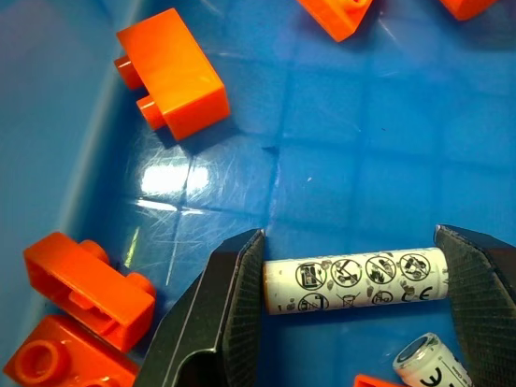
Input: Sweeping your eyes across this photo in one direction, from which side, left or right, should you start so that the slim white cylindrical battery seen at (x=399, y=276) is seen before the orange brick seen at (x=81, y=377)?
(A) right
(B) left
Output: A
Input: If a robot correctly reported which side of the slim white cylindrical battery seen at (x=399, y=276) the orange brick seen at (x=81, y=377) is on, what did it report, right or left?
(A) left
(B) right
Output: A
